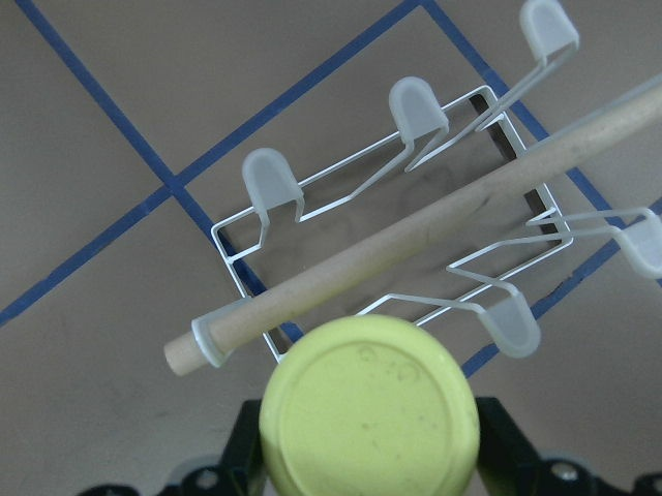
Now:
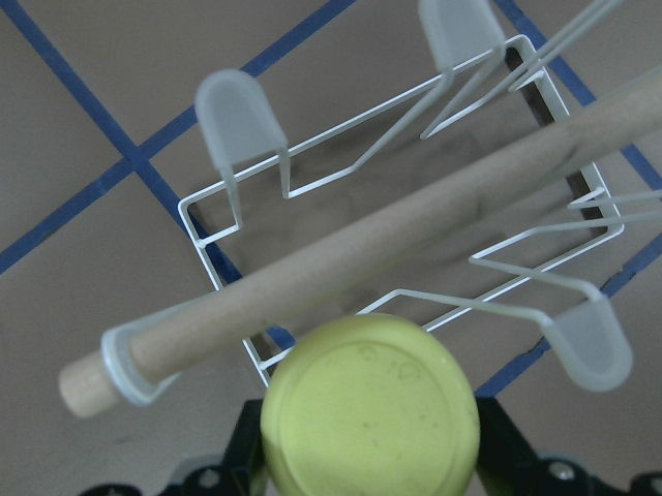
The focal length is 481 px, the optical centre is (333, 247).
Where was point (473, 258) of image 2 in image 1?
[449, 268]
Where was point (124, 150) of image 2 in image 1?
[164, 178]
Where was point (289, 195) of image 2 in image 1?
[300, 220]
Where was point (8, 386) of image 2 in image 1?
[71, 373]
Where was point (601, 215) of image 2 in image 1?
[556, 230]
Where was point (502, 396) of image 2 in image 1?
[473, 379]
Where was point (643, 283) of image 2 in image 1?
[590, 286]
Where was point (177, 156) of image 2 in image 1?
[208, 184]
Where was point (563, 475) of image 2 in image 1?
on the gripper
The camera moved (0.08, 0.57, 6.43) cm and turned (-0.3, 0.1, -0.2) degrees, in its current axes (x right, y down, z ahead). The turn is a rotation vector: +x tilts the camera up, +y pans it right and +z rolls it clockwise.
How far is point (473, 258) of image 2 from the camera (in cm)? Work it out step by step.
Match in image 1: (449, 268)
Lens distortion: small
With the camera's turn undone = (449, 268) rotated by (0.3, -0.1, 0.2) degrees = (448, 266)
Shift in x = 448 - 473 = -25 px
Pixels from centre = 448 - 333 = 115 px
Depth = (focal length × move right - pixels from centre × move ahead) / shift = (481 × 0.08 - 115 × 6.43) / (-25) = (38.48 - 739.45) / (-25) = -700.97 / (-25) = 28.0 cm
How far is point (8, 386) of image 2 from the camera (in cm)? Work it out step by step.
Match in image 1: (71, 373)
Lens distortion: small
With the camera's turn undone = (71, 373) rotated by (0.3, -0.1, 0.2) degrees = (70, 370)
Shift in x = 70 - 8 = 62 px
Pixels from centre = 70 - 333 = -263 px
Depth = (focal length × move right - pixels from centre × move ahead) / shift = (481 × 0.08 - (-263) × 6.43) / 62 = (38.48 - (-1691.09)) / 62 = 1729.57 / 62 = 27.9 cm
